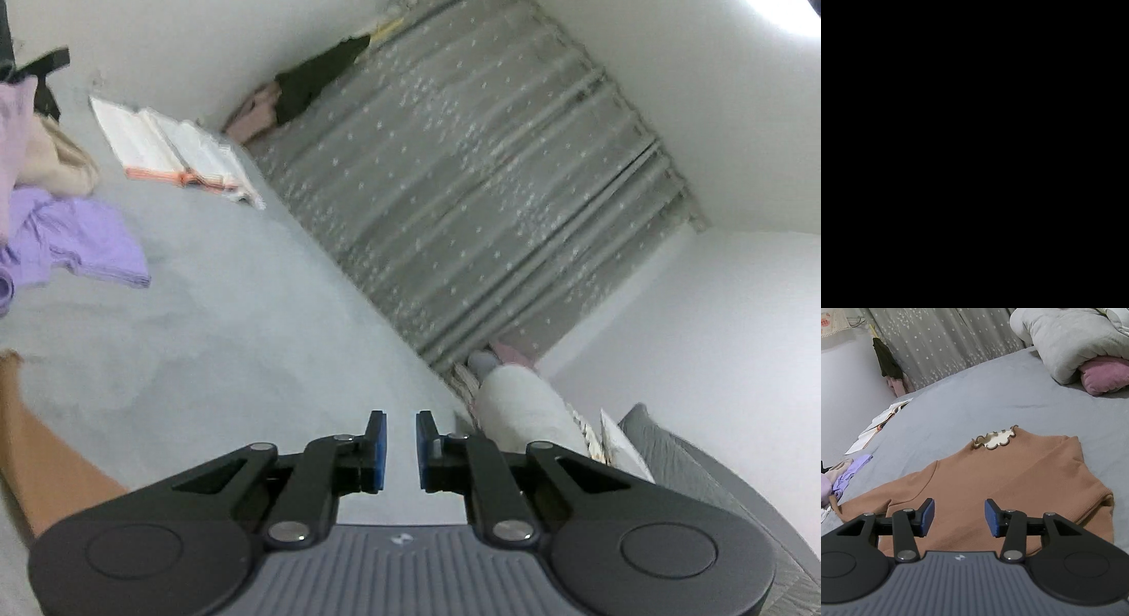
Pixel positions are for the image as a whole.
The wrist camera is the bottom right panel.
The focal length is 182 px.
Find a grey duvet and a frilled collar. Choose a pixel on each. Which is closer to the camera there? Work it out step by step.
Grey duvet: pixel (1069, 342), depth ≈ 30.8 cm
Frilled collar: pixel (995, 439), depth ≈ 35.4 cm
Compare the depths: 30.8 < 35.4
Closer: grey duvet
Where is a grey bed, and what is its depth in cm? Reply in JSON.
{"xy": [984, 398], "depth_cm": 60.2}
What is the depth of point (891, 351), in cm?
216.5
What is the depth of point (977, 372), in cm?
101.6
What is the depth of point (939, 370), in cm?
224.3
